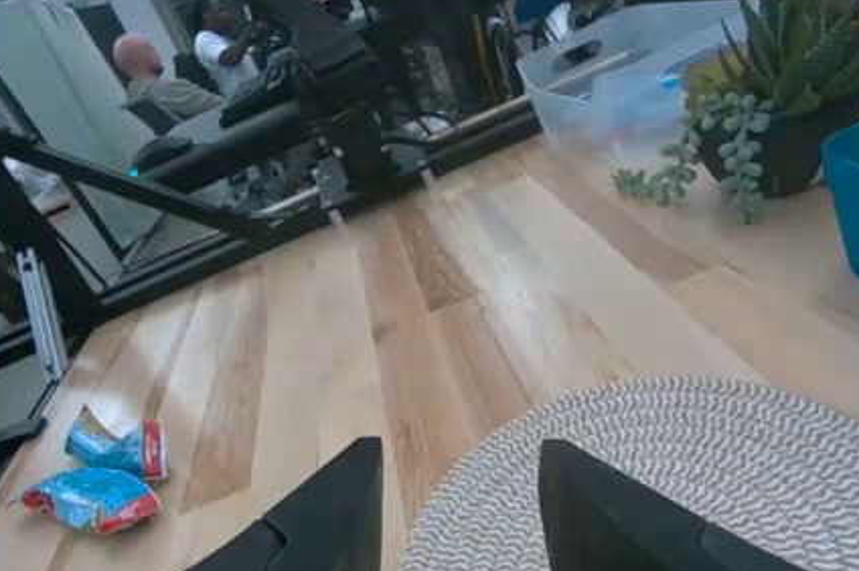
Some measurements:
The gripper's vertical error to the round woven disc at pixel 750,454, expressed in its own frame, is 0.069 meters down.
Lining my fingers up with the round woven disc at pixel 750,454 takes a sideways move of 0.123 meters right.
